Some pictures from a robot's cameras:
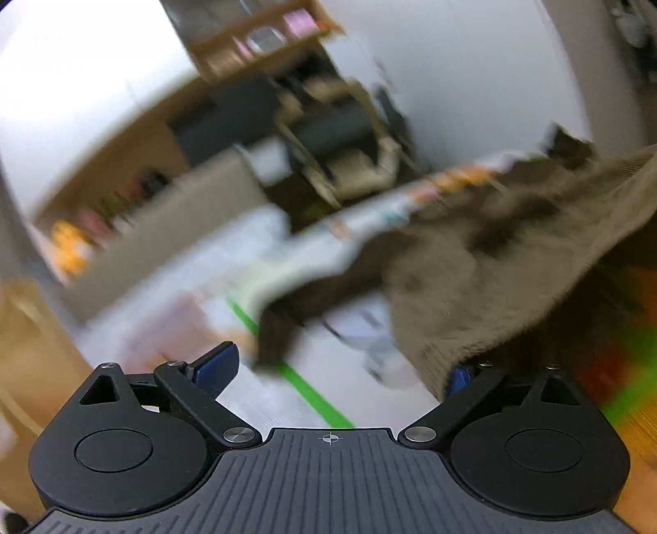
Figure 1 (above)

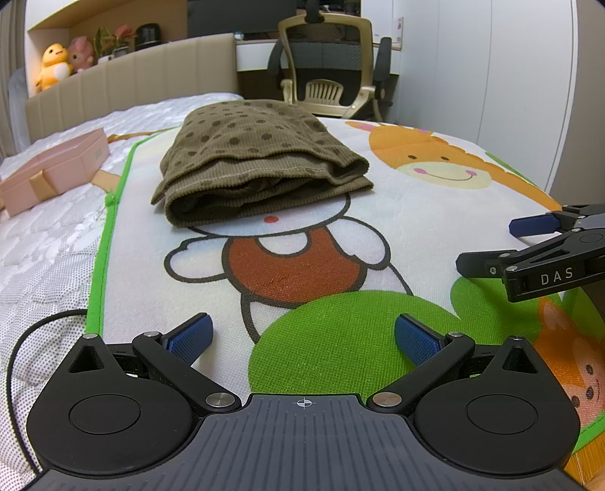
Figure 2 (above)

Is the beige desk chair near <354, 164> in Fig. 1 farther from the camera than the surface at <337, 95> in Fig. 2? Yes
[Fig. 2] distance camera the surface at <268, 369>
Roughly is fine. 14 centimetres
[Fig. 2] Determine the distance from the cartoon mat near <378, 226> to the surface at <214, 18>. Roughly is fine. 182 centimetres
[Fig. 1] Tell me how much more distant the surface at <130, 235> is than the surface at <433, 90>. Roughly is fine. 18 centimetres
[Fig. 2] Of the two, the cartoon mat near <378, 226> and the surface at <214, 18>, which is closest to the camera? The cartoon mat near <378, 226>
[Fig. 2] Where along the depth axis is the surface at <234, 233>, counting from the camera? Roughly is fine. 24 centimetres
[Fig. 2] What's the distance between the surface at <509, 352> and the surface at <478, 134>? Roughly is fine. 112 centimetres
